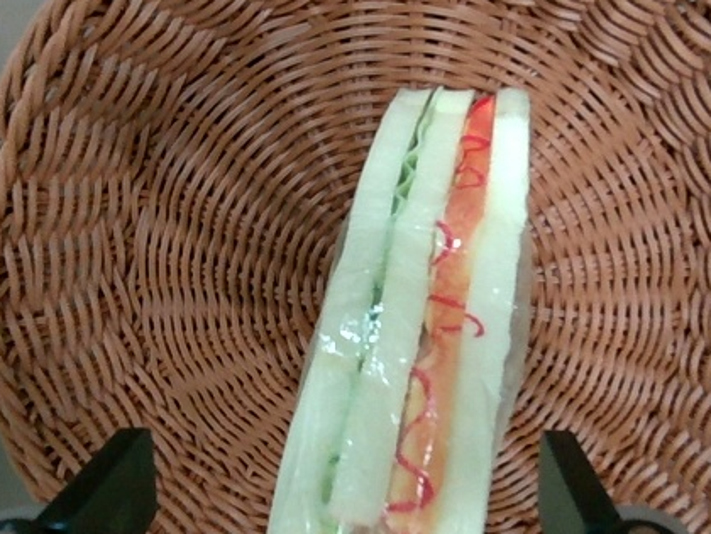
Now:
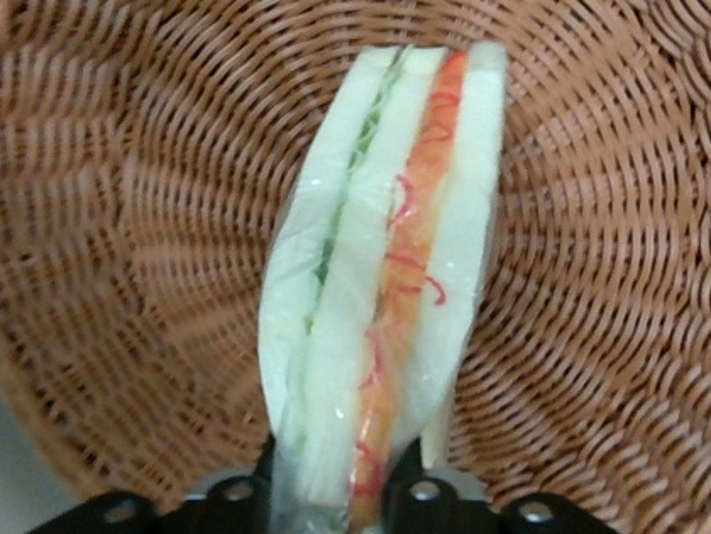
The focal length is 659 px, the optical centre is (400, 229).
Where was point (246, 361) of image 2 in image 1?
[250, 416]
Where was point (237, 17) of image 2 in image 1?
[263, 87]
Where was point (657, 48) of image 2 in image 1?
[659, 139]
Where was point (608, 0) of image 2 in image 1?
[616, 93]
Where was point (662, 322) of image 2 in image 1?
[652, 389]
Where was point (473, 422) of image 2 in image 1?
hidden
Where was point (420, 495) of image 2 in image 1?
on the gripper
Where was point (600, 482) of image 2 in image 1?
out of view
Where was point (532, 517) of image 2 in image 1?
on the gripper
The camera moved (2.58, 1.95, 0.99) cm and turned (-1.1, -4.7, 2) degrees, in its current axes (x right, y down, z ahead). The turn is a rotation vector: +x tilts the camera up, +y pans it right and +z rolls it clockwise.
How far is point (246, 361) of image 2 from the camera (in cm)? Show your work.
Same point in image 1: (250, 416)
Lens distortion: small
Without the rotation = (250, 416) rotated by (1.1, 4.7, -2) degrees = (313, 404)
Disparity in x = 313 - 246 = 67 px
Pixels from centre = 313 - 400 = -87 px
Depth = (focal length × move right - pixels from centre × move ahead) / disparity = (659 × 2.58 - (-87) × 0.99) / 67 = (1700.22 - (-86.13)) / 67 = 1786.35 / 67 = 26.7 cm
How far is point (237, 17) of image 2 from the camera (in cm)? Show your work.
Same point in image 1: (263, 87)
Lens distortion: small
Without the rotation = (263, 87) rotated by (1.1, 4.7, -2) degrees = (313, 80)
Disparity in x = 313 - 237 = 76 px
Pixels from centre = 313 - 400 = -87 px
Depth = (focal length × move right - pixels from centre × move ahead) / disparity = (659 × 2.58 - (-87) × 0.99) / 76 = (1700.22 - (-86.13)) / 76 = 1786.35 / 76 = 23.5 cm
